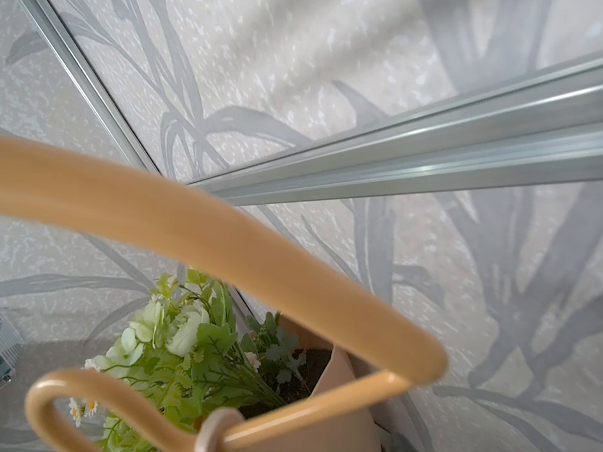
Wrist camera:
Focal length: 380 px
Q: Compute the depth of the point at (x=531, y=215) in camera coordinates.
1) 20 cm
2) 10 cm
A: 1
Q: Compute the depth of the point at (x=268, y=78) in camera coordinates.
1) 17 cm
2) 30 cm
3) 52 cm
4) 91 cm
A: 2
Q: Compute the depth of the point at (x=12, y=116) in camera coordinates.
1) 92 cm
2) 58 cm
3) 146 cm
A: 2
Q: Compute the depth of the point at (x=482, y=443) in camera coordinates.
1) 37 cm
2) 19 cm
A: 1
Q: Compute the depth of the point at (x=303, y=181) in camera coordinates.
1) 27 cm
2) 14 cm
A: 1
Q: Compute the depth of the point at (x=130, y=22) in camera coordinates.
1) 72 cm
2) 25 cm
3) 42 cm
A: 3
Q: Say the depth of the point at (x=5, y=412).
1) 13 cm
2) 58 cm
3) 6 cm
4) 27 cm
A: 2
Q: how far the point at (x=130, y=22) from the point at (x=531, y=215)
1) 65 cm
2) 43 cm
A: 2
